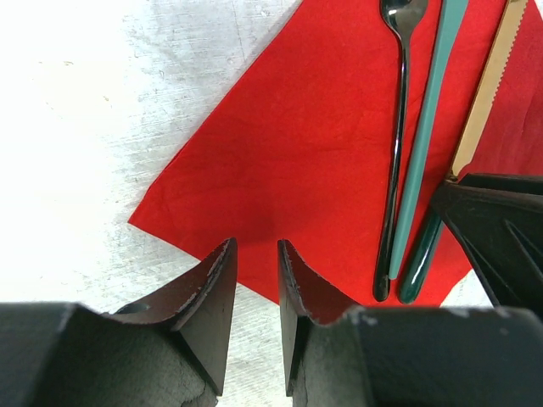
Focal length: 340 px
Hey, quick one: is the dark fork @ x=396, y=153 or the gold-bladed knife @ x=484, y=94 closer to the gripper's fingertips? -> dark fork
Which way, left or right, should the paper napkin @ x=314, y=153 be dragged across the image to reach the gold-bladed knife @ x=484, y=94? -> right
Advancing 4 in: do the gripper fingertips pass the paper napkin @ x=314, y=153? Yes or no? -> yes
